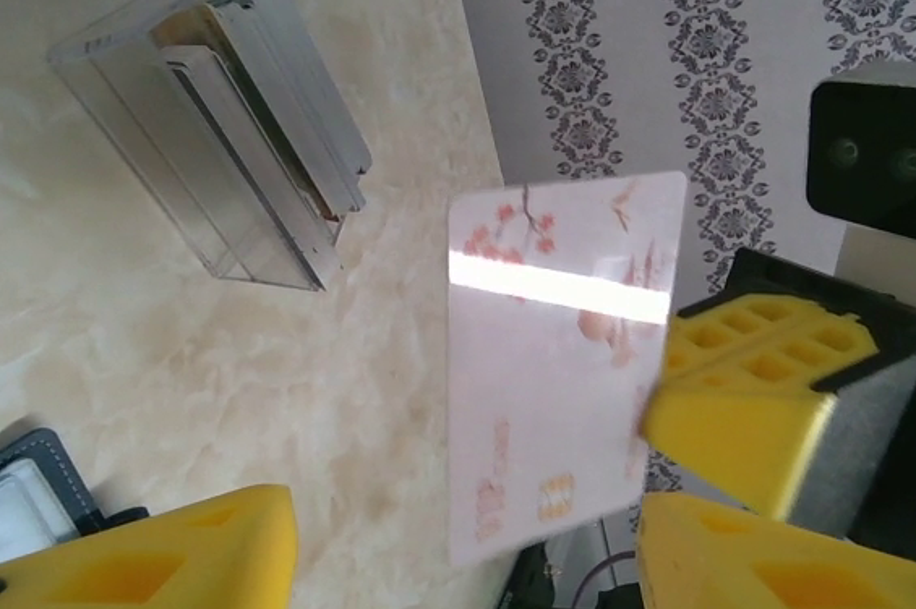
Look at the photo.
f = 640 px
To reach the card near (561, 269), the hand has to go right.
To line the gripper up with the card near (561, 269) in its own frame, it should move 18 mm right and 20 mm up.
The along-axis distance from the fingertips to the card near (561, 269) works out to 44 mm.
